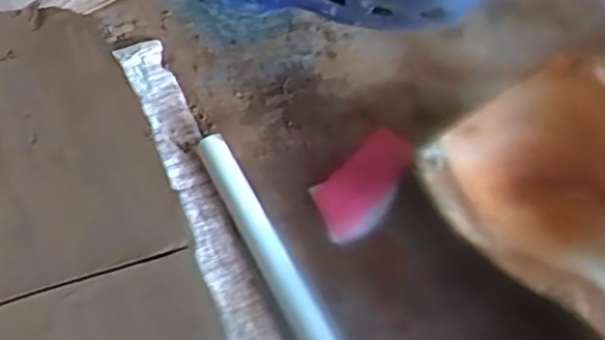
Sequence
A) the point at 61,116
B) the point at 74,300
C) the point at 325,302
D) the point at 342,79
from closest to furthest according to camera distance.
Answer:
the point at 74,300, the point at 61,116, the point at 325,302, the point at 342,79

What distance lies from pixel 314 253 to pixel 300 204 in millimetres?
46

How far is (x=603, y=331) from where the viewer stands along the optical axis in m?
0.54

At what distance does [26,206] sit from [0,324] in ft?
0.23

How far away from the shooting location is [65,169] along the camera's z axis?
0.39 meters

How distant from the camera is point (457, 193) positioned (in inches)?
21.71

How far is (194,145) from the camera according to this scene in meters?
0.60

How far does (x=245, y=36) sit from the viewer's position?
2.154 feet

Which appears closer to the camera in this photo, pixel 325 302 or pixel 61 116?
pixel 61 116

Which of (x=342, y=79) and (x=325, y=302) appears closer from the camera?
(x=325, y=302)

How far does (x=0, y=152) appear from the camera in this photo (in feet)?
1.28

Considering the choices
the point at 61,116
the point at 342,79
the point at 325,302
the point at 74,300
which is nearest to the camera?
the point at 74,300

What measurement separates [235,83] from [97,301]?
0.32m

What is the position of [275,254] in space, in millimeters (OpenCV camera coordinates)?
(-25, 69, 557)

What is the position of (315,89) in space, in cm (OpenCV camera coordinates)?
(1.1, -7.8, 64.3)

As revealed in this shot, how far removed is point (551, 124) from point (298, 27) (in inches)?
9.73

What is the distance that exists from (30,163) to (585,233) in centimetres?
44.4

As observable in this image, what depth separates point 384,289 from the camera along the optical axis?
0.58m

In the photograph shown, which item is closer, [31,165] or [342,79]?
[31,165]

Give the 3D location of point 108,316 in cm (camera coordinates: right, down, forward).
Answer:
(-10.9, 8.2, 36.3)

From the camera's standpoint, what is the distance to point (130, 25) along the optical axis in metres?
0.64

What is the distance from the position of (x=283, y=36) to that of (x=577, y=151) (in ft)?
0.92

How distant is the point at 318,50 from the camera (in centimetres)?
65.8
